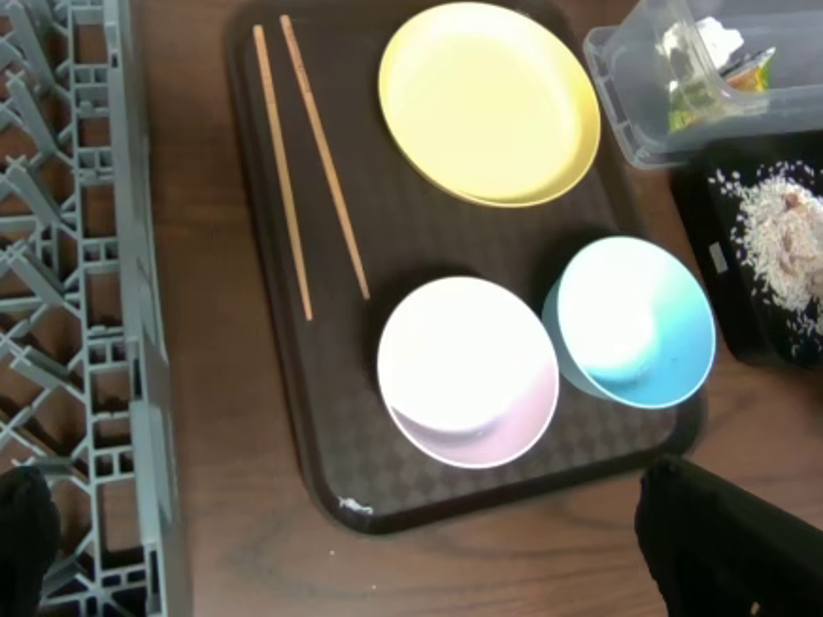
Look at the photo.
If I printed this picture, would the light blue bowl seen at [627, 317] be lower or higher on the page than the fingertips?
higher
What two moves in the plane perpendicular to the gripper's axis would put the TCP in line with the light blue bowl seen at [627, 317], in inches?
8.5 to the right, 6.1 down
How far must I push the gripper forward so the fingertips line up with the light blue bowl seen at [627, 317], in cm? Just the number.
32.8
